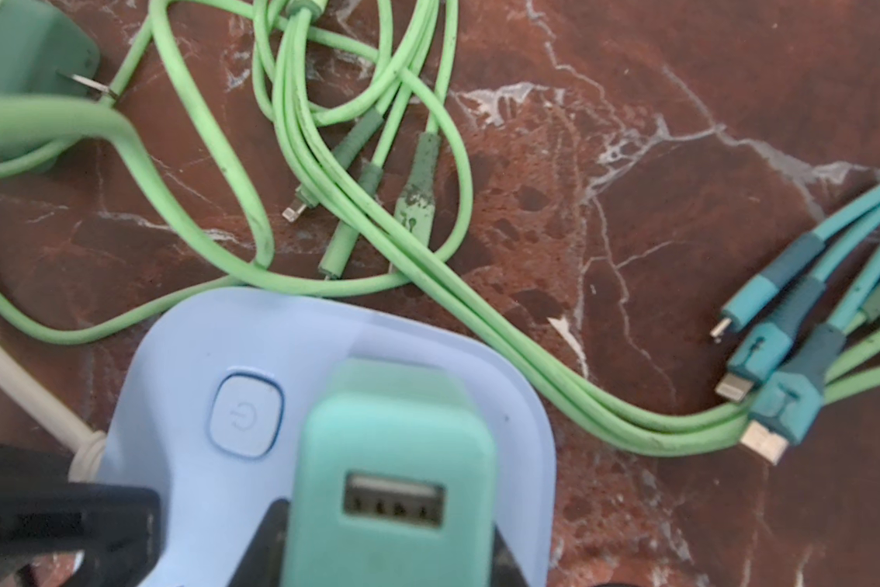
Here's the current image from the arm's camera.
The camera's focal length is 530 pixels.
<question>Where along the depth axis is the teal charger plug at column 385, row 580, counting from the camera?</question>
<answer>6.4 centimetres.</answer>
<question>Follow the gripper's pointing line: does it get within 5 centimetres of the button? Answer yes or no.</question>
<answer>Yes.</answer>
<question>Give the horizontal offset in the image from the fingertips to the teal charger plug at column 385, row 580.</question>
<answer>Right by 0.3 centimetres.</answer>
